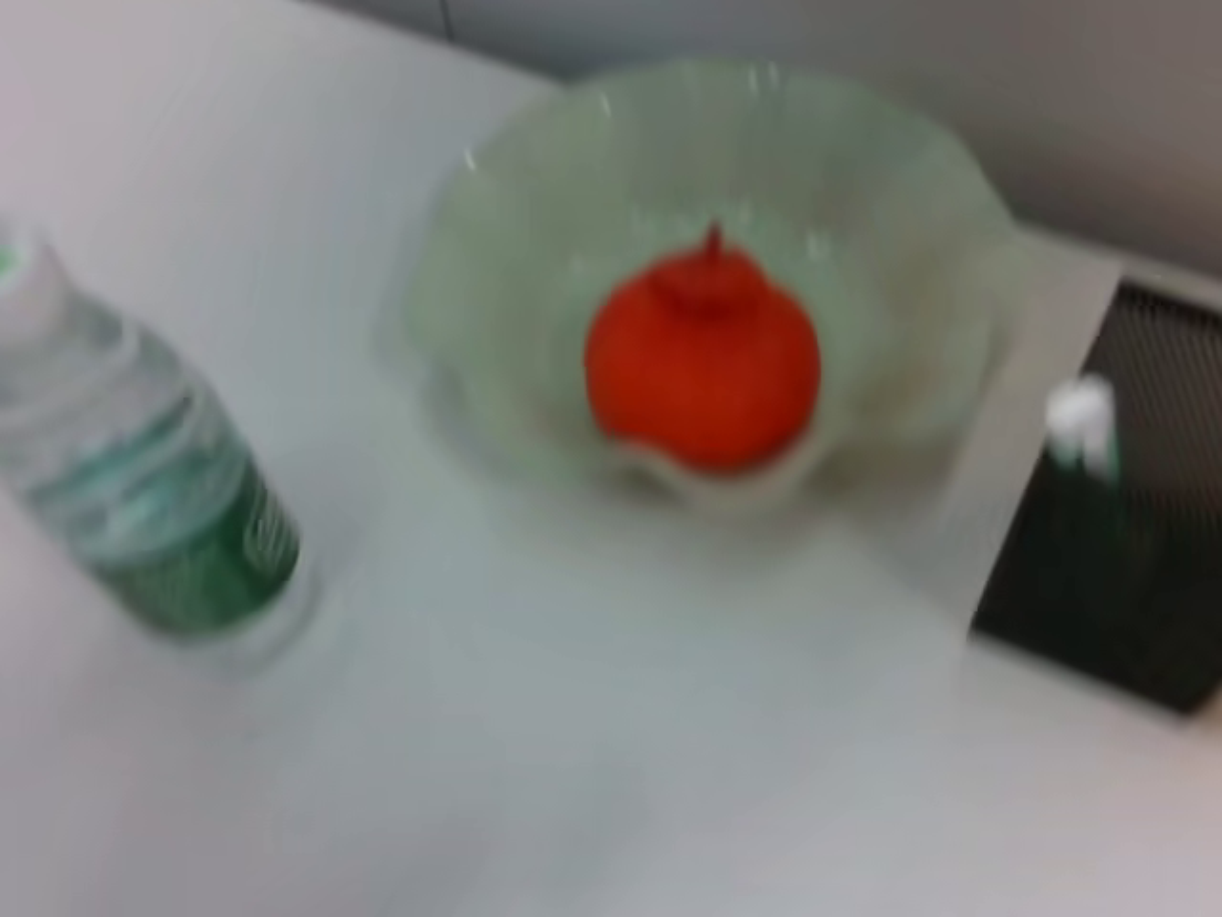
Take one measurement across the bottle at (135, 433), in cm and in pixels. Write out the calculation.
Real size ~ 5.6 cm
Edges: (43, 526), (197, 372)
Size in the image = sqrt((197 - 43)**2 + (526 - 372)**2) = 218 px
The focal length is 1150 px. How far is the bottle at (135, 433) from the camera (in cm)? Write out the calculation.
Depth = focal length * real size / size in the image = 1150 * 5.6 / 218 = 29.5 cm
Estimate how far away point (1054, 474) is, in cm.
29.3
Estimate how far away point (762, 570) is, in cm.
39.8
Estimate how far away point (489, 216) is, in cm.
44.7
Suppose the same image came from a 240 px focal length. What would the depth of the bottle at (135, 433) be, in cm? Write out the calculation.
Depth = focal length * real size / size in the image = 240 * 5.6 / 218 = 6.2 cm
